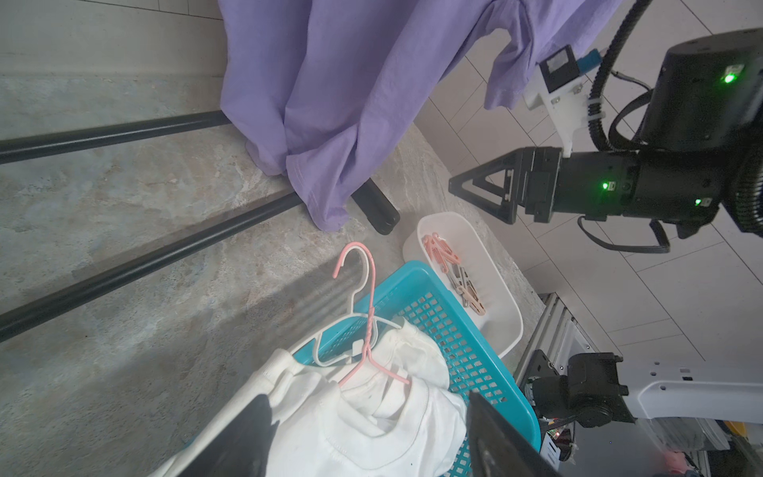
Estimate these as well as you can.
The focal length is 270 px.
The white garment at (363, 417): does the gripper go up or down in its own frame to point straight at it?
Down.
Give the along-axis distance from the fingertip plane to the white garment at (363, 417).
Roughly 3.5 in.
